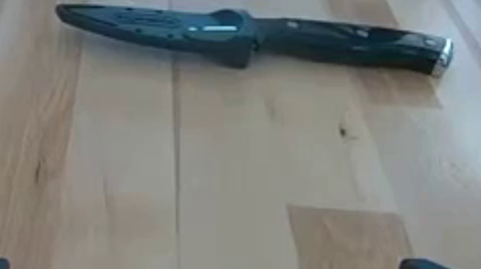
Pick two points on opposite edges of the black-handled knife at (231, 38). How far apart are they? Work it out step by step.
True span ≈ 18.0 cm
Edge pixels: (98, 33), (452, 48)
Span in the image = √((452 - 98)² + (48 - 33)²) = 354 px
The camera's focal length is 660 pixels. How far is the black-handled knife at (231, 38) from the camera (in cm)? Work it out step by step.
Depth = focal length · true span / span in the image = 660 · 18.0 / 354 = 33.6 cm
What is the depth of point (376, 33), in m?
0.34
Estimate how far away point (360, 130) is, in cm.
29.6
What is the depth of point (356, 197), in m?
0.26
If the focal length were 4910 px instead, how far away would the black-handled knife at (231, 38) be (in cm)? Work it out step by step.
Depth = focal length · true span / span in the image = 4910 · 18.0 / 354 = 249.7 cm
